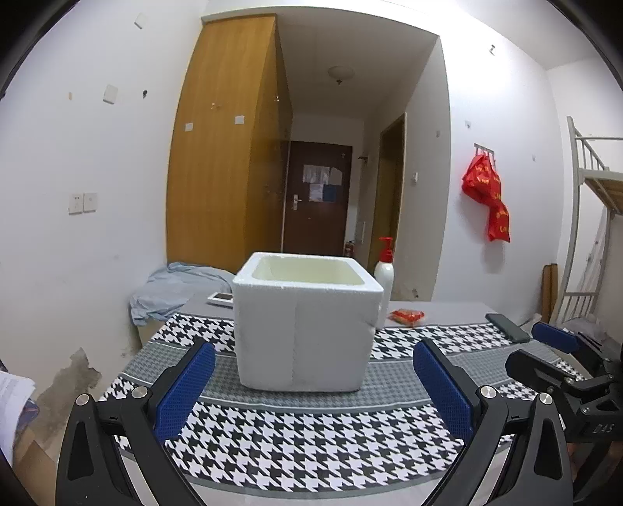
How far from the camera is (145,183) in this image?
3.548 feet

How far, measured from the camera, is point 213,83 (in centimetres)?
114.3

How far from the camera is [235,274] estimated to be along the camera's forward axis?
151.3 centimetres

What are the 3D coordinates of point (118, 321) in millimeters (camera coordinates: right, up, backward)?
(-1023, -267, -935)

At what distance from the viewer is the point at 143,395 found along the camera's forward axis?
6.0cm

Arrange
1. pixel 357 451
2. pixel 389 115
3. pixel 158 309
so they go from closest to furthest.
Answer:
pixel 357 451, pixel 158 309, pixel 389 115

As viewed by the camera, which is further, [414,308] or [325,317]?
[414,308]

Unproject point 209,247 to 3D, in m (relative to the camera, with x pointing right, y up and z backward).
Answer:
(-0.679, 0.154, -1.461)

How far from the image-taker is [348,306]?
0.268m

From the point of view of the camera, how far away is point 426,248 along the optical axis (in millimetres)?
1613

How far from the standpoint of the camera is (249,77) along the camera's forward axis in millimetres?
1151

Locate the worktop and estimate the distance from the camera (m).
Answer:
[311, 431], 0.242 m

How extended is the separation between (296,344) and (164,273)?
4.702 ft

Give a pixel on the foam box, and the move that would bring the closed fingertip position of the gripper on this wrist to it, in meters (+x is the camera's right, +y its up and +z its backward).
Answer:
(304,323), offset (-0.010, -0.025, -0.139)

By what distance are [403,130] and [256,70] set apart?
148.2 centimetres

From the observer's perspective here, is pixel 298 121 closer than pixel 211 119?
No

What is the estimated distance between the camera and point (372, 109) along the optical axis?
9.681 feet

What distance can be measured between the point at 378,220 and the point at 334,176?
1363 millimetres

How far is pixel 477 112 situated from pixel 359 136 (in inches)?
106.82
